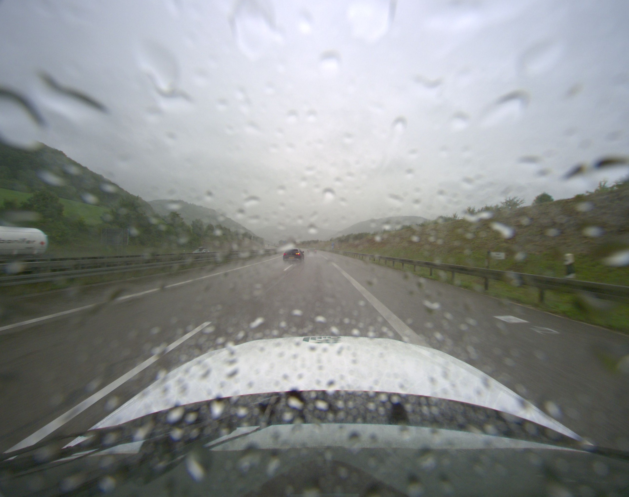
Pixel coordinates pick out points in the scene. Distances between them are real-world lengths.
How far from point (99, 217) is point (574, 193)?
60985 millimetres

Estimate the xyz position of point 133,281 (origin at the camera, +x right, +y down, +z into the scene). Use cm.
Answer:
(-999, 182, 1267)

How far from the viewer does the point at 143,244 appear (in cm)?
4725

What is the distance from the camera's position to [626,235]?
892 centimetres

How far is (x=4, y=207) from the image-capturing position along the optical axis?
28.5 meters

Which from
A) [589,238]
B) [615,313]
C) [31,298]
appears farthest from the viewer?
[589,238]

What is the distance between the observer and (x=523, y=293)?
7.67 metres

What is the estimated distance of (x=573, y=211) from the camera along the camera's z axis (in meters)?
13.2

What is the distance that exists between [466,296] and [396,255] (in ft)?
68.8

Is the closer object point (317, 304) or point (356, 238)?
point (317, 304)

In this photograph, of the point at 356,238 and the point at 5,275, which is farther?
the point at 356,238

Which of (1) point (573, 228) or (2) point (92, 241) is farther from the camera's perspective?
(2) point (92, 241)

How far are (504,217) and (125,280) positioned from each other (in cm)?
2603

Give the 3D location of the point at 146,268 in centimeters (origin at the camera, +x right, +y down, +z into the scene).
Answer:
(-1018, 125, 1387)

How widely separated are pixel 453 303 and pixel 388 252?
87.1 ft

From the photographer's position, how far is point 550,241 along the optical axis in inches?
453

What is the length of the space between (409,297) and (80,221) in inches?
2020

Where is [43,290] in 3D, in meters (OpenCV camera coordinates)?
(-10.26, 1.61, 8.78)

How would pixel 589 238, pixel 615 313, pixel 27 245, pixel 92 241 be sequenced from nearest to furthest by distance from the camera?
pixel 615 313 < pixel 589 238 < pixel 27 245 < pixel 92 241

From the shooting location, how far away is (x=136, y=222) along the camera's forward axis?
48242 millimetres

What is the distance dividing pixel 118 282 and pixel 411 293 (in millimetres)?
13799

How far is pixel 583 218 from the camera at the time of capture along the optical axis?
11.8 meters

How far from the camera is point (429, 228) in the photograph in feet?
104
